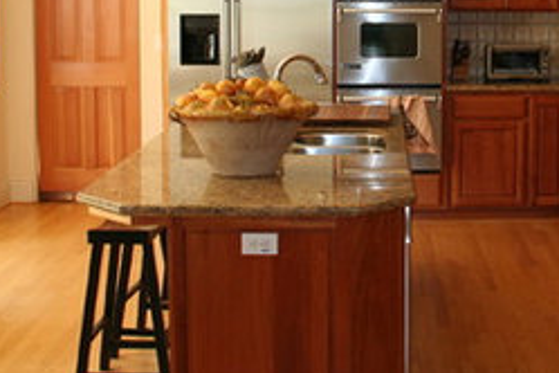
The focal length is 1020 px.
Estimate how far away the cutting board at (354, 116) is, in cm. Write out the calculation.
Opposite edges: (310, 116), (393, 117)
True size ≈ 38.4 cm
Size in the image = √((393 − 310)² + (117 − 116)²) = 83 px
Distance = focal length × true size ÷ size in the image = 1020 × 38.4 ÷ 83 = 471.9 cm
